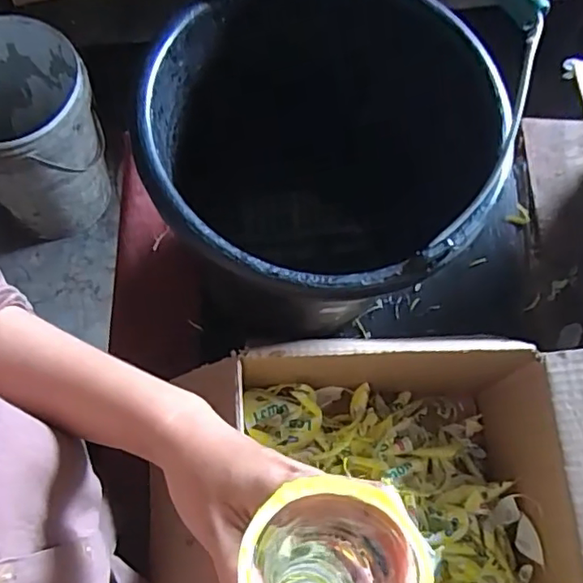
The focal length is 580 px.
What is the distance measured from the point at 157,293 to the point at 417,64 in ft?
1.133

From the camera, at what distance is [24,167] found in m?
1.112

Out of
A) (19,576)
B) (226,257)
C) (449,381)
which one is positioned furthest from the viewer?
(449,381)

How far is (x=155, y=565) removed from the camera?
0.438m

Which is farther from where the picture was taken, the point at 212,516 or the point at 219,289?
the point at 219,289

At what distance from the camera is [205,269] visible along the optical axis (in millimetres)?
604

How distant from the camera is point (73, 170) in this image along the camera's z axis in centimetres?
118.2

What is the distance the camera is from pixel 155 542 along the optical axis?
0.447 meters

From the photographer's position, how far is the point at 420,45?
0.608m

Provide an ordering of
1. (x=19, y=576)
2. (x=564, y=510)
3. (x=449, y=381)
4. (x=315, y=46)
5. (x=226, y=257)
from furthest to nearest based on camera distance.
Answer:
(x=315, y=46)
(x=449, y=381)
(x=564, y=510)
(x=226, y=257)
(x=19, y=576)

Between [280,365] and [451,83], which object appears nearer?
[280,365]

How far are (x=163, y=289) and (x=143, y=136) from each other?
0.737 ft

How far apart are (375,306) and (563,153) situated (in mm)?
291

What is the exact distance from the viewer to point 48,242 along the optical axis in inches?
53.48

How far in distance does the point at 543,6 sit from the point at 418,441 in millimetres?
338

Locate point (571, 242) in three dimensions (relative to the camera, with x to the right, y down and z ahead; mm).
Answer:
(297, -47, 682)

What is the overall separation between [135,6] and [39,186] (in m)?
0.470

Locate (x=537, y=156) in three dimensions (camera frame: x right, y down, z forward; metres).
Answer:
(0.271, -0.145, 0.720)

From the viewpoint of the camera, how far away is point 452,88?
0.649 m

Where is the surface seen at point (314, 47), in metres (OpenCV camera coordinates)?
(0.017, -0.230, 0.605)

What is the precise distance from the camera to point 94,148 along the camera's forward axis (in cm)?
127.3

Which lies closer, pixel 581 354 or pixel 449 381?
pixel 581 354

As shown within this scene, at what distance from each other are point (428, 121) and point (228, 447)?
0.518 meters
